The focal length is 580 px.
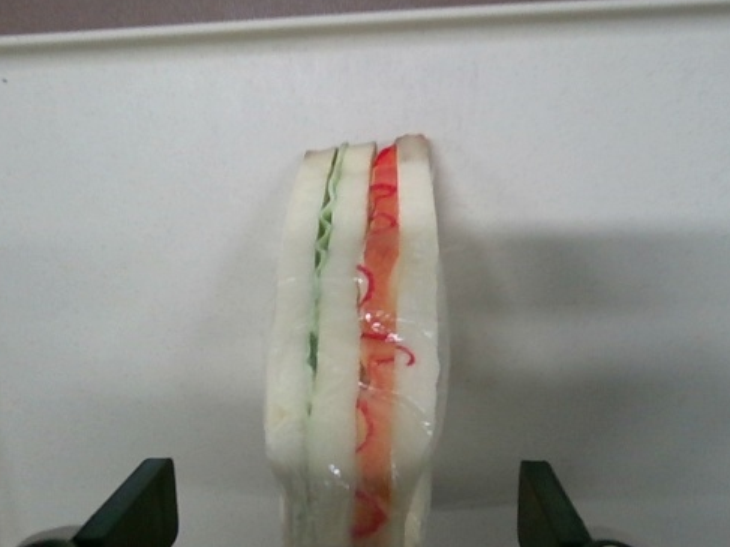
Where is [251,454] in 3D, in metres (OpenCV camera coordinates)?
(-0.049, 0.078, 0.251)

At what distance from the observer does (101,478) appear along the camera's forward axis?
26.4 cm

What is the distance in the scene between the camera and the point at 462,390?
0.760 ft

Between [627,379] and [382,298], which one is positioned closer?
[382,298]

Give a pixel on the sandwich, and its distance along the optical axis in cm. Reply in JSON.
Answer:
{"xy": [362, 363], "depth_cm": 15.2}

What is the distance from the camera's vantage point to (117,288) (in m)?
0.24

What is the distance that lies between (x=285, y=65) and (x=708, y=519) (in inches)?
9.69

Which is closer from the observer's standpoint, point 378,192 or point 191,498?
point 378,192

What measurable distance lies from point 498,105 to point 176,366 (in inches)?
6.52

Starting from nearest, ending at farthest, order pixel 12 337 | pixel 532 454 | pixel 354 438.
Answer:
1. pixel 354 438
2. pixel 532 454
3. pixel 12 337

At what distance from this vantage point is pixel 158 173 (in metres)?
0.23

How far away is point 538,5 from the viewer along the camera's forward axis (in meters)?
0.20

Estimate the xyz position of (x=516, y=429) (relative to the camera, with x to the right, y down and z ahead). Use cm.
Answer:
(6.2, 6.3, 23.2)

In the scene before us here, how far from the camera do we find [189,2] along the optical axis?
214mm

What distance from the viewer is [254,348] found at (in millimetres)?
240

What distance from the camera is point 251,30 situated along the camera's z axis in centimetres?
21.2

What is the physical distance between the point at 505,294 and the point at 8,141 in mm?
203

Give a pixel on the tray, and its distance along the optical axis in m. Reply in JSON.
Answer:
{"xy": [661, 215], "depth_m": 0.207}

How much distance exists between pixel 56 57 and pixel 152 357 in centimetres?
12.1
